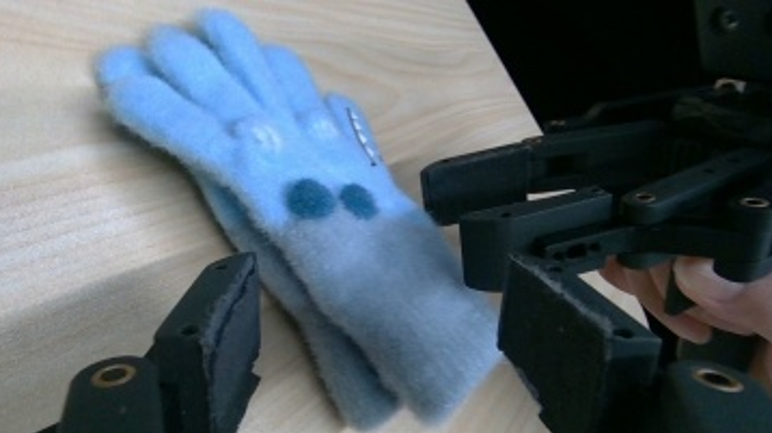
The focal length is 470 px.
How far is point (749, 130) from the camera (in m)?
0.14
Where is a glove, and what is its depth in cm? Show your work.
Location: (214, 93)
Opposite edges: (171, 28), (458, 402)
Apparent size = sqrt((458 - 171)**2 + (402 - 28)**2) = 471 px
True size ~ 13.1 cm
Depth = focal length * true size / apparent size = 470 * 13.1 / 471 = 13.1 cm
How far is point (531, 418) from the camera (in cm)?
20.2
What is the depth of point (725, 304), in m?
0.14
